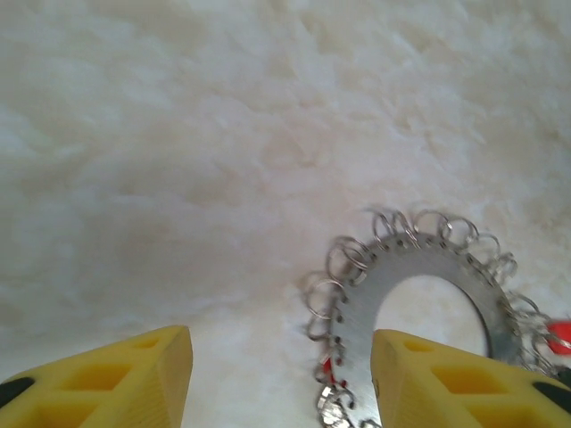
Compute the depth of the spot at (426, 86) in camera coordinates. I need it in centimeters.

27.6 cm

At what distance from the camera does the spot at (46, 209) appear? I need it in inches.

7.1 in

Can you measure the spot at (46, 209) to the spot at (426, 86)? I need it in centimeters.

27.4 cm

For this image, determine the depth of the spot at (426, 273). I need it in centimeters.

23.1 cm

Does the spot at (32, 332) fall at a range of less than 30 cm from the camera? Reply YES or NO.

YES

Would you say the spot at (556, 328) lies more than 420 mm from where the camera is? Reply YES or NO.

NO

